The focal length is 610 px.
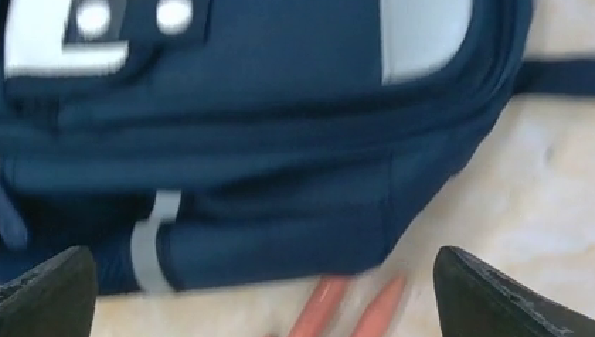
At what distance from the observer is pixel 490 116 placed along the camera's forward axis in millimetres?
227

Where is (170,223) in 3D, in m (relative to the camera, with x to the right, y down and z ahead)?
(-0.049, 0.021, 0.234)

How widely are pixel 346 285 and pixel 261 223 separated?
66 millimetres

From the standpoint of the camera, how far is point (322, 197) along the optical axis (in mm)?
227

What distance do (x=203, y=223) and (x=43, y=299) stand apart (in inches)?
4.82

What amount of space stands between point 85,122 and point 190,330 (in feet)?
0.371

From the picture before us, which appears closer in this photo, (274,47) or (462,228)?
(274,47)

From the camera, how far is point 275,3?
8.99 inches

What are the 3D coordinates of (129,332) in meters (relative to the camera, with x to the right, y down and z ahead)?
(-0.082, 0.080, 0.295)

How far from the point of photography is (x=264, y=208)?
0.766 ft

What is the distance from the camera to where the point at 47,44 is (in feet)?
0.784

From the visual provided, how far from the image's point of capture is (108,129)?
0.238 meters

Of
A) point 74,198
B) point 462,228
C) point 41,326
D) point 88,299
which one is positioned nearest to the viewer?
point 41,326

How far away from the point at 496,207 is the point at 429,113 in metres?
0.075

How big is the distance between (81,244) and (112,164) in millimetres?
35

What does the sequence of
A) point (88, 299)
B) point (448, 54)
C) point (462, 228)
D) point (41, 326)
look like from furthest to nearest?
point (462, 228)
point (448, 54)
point (88, 299)
point (41, 326)

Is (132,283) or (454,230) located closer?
(132,283)

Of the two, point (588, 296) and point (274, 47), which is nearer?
point (274, 47)

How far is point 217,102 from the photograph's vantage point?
0.739 feet

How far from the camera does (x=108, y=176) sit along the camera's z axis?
0.239 metres

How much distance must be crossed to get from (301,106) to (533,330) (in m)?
0.140

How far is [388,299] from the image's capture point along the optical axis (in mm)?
266

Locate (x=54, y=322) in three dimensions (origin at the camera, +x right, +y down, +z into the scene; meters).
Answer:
(-0.047, 0.030, 0.116)
